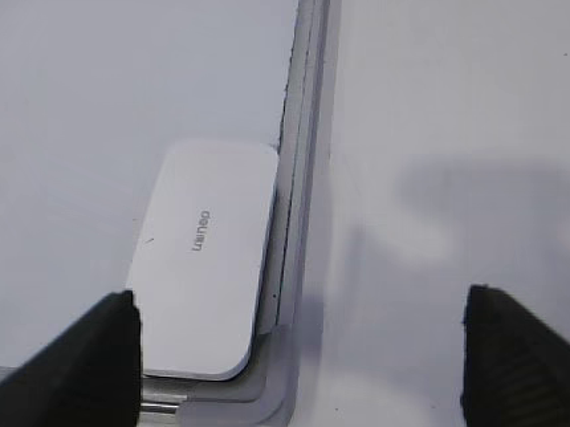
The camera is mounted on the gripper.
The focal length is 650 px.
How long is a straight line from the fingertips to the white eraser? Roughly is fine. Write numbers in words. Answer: Seven inches
